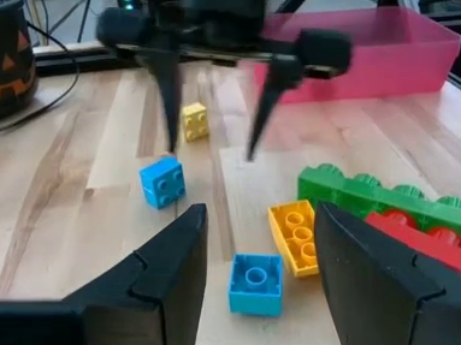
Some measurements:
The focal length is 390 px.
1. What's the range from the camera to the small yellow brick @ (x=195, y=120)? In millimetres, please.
about 423 millimetres
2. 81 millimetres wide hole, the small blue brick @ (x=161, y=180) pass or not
yes
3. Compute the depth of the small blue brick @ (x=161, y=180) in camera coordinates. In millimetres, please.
about 326 millimetres
